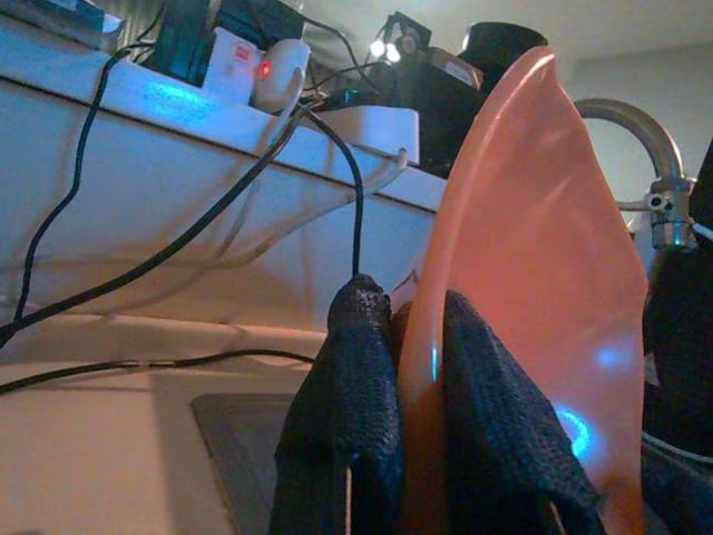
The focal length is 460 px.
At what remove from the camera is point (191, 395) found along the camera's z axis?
37.0 cm

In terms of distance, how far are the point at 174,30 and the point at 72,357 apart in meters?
0.281

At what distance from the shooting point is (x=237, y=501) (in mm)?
278

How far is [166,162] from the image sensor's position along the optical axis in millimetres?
364

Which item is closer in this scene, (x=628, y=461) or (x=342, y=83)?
(x=628, y=461)

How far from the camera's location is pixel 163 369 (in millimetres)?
389

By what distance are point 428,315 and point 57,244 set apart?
360 millimetres

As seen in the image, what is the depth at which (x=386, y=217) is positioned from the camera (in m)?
0.492

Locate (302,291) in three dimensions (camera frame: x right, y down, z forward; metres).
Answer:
(-0.057, 0.019, 0.471)

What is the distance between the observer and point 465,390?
0.209ft

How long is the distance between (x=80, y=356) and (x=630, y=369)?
37.8 cm

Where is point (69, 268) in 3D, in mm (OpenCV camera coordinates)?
(-223, -5, 351)

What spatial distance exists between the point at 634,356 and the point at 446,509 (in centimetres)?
17.0

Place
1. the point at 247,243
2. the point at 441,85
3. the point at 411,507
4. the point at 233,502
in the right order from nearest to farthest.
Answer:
the point at 411,507 < the point at 233,502 < the point at 247,243 < the point at 441,85

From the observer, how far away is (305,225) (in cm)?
44.8

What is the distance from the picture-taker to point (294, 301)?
0.470 metres

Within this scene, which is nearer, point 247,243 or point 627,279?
point 627,279

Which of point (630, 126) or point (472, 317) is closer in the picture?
point (472, 317)

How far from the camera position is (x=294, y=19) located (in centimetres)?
42.6

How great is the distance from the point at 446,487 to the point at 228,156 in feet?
1.214

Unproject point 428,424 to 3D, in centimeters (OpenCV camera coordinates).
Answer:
(1.0, 2.2, 6.6)

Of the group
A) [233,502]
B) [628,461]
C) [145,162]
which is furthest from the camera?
[145,162]
